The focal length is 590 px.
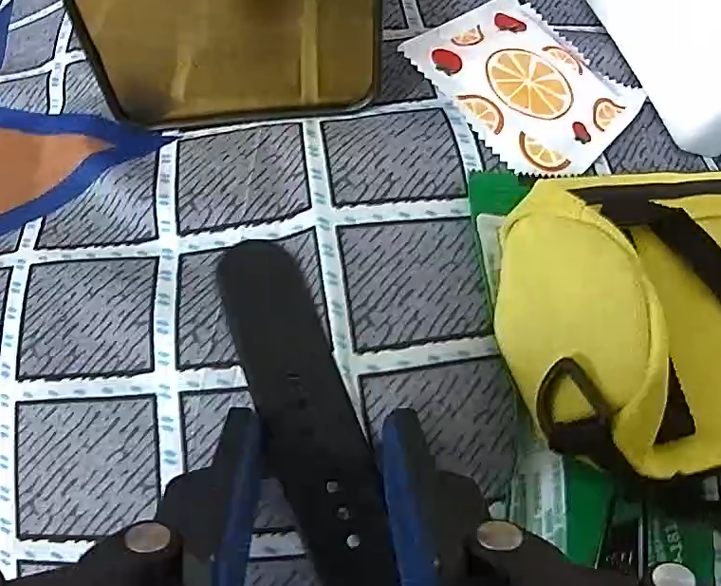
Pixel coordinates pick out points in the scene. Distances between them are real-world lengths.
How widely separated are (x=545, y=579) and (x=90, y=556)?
6.3 centimetres

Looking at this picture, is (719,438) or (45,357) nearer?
(719,438)

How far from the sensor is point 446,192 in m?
0.154

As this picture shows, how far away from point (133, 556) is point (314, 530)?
0.155 ft

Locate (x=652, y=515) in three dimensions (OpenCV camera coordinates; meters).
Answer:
(0.068, 0.051, 0.116)

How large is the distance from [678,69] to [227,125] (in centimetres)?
14.1

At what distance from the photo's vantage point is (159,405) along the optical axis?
0.126 m

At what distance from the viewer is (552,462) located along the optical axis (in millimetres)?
123

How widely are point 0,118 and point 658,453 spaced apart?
214 mm

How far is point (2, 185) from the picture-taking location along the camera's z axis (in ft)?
0.504

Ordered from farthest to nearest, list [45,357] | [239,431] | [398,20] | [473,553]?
[398,20]
[45,357]
[239,431]
[473,553]

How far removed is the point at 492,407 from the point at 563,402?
0.069 feet

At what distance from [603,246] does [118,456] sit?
11.4 centimetres

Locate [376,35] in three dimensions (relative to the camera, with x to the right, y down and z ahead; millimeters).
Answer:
(5, -68, 144)

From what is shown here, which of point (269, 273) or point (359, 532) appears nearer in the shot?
point (359, 532)

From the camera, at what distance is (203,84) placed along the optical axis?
6.05 inches

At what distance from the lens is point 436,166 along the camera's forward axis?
158 millimetres

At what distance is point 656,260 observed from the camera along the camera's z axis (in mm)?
125

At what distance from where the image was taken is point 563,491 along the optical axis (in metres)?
0.119

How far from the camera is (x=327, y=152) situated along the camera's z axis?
6.27 inches

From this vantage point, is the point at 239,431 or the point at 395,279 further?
the point at 395,279

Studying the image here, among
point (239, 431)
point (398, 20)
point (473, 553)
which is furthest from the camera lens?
point (398, 20)

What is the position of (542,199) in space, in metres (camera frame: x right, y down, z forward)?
(0.041, -0.020, 0.125)
